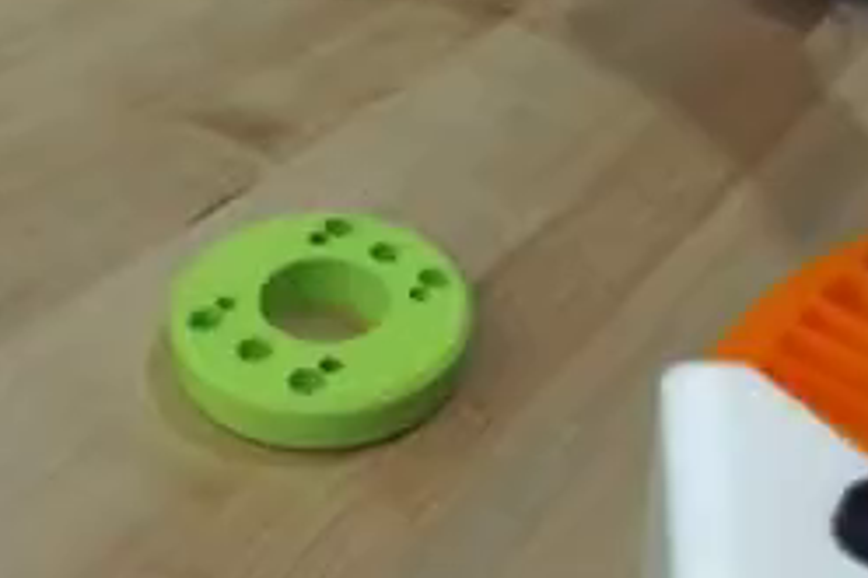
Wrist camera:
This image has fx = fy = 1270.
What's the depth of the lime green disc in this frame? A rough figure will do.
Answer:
400 mm.
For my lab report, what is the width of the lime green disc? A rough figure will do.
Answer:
86 mm.
